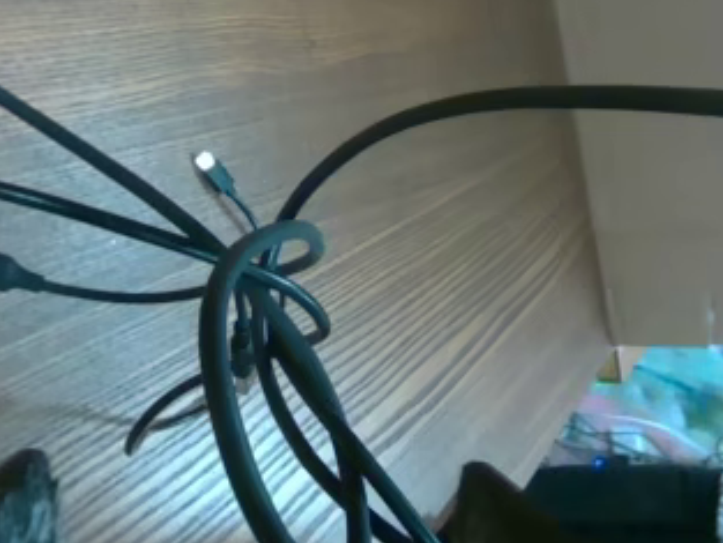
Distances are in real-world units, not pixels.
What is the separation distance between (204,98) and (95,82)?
0.230 ft

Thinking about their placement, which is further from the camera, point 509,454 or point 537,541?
point 509,454

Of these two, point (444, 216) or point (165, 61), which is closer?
point (165, 61)

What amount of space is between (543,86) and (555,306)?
0.730 ft

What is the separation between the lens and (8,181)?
11.34 inches

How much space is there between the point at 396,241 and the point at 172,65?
22.5 cm

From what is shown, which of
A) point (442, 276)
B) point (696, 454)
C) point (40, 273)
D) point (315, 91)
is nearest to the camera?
point (40, 273)

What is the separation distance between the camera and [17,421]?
0.951 ft

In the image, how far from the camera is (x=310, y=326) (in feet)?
1.47

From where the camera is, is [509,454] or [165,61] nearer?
[165,61]

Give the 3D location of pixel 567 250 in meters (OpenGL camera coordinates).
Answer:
(0.215, 0.023, -0.831)

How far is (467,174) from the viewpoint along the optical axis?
638mm

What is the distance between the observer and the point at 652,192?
2.815 ft

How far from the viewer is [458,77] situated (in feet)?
2.08

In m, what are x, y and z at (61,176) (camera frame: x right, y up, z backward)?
(-0.130, 0.041, -0.309)

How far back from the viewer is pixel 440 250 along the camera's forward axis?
594 millimetres

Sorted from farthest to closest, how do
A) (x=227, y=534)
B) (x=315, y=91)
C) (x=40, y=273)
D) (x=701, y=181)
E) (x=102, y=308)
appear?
1. (x=701, y=181)
2. (x=315, y=91)
3. (x=227, y=534)
4. (x=102, y=308)
5. (x=40, y=273)

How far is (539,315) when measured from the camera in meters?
0.75

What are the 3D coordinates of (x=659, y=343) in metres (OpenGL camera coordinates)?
(0.339, -0.081, -0.918)

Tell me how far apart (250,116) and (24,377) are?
0.19m

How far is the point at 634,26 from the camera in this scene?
803 mm

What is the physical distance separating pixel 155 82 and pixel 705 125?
64.0 cm

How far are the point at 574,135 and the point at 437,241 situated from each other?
0.35 metres
